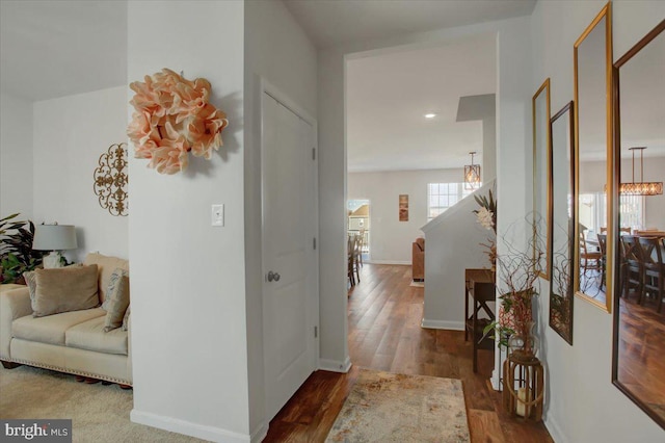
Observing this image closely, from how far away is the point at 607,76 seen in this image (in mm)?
1318

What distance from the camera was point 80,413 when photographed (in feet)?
7.34

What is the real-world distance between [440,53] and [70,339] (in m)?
3.75

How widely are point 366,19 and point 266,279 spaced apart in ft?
6.31

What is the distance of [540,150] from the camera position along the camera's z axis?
2184 mm

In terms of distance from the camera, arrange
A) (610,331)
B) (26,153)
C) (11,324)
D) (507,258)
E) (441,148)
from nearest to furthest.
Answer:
(610,331), (507,258), (11,324), (26,153), (441,148)

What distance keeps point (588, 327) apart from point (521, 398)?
0.88 metres

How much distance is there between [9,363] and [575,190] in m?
4.34

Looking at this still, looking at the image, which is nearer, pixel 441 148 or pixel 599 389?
pixel 599 389

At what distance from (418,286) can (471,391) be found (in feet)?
13.3

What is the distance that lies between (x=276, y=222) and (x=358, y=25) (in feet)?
5.16

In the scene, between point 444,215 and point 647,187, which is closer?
point 647,187

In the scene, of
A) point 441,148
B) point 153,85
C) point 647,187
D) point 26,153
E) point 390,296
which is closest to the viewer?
point 647,187

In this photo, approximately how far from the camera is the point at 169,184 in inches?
78.7

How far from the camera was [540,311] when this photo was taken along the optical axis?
2.21 metres

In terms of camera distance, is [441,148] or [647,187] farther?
[441,148]

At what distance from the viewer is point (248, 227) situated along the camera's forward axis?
73.1 inches

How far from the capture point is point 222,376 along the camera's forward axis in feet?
6.19

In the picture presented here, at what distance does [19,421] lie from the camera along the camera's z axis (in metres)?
2.09

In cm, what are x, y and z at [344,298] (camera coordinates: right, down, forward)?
(10, 64, 284)

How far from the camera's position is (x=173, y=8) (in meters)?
1.99

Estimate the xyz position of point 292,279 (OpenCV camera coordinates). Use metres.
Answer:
(-0.28, 0.40, 2.42)

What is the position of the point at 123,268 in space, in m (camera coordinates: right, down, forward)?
(-1.89, 0.43, 3.12)
